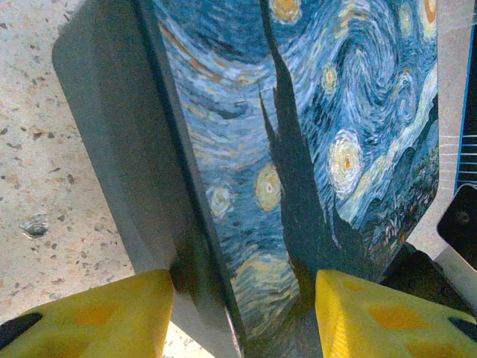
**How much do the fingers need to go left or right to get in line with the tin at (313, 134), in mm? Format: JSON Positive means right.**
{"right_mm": 20}

